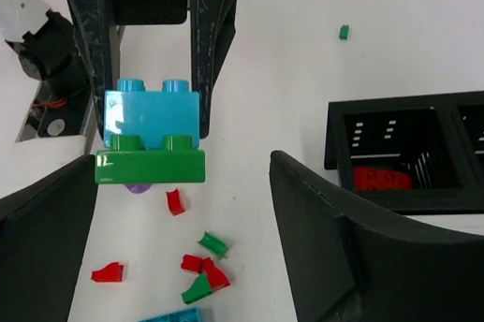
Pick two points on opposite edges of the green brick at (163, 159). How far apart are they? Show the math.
Actual span ≈ 3.2 cm
Endpoints: (96, 159), (204, 159)
Apparent span = 204 - 96 = 108 px
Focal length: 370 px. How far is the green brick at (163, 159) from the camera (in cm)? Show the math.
Depth = focal length × actual span / apparent span = 370 × 3.2 / 108 = 11.0 cm
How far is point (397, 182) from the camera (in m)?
0.355
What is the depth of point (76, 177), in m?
0.125
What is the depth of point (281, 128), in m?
0.495
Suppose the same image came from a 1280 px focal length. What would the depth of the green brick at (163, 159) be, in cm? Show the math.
Depth = focal length × actual span / apparent span = 1280 × 3.2 / 108 = 37.9 cm
